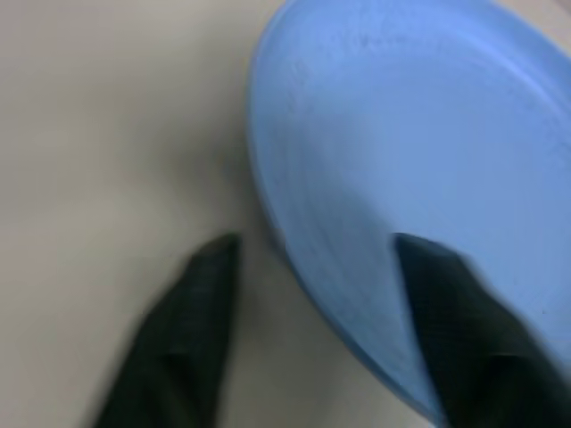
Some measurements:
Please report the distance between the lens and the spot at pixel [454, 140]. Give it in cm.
16.1 centimetres
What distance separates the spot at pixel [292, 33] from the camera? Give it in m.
0.131 metres
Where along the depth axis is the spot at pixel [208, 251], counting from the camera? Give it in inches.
3.3 inches
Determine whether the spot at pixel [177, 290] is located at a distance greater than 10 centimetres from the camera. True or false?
false
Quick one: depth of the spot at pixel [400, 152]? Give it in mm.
142 millimetres
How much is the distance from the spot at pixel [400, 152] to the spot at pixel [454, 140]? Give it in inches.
1.5 inches
